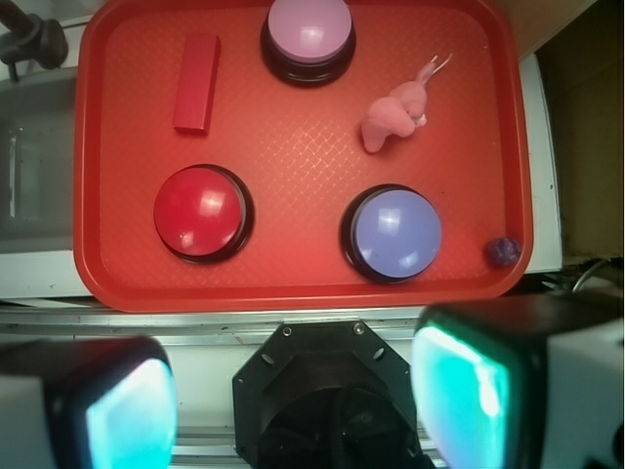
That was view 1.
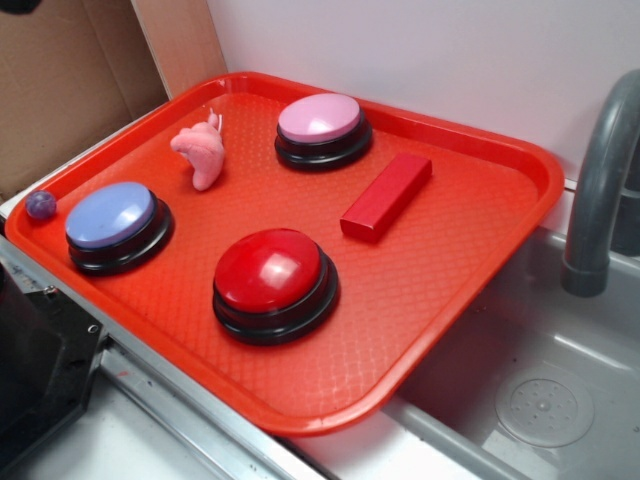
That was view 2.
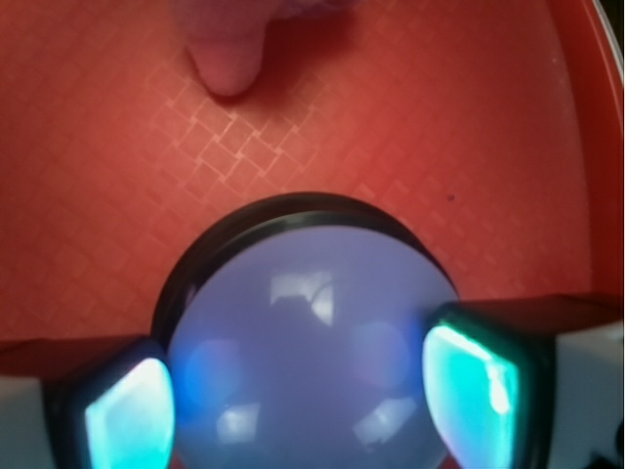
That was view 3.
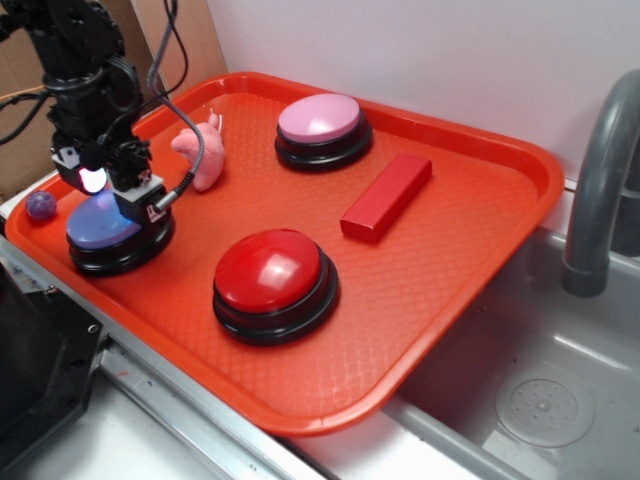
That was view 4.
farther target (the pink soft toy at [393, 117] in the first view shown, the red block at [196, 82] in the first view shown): red block
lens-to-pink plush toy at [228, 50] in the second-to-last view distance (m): 0.076
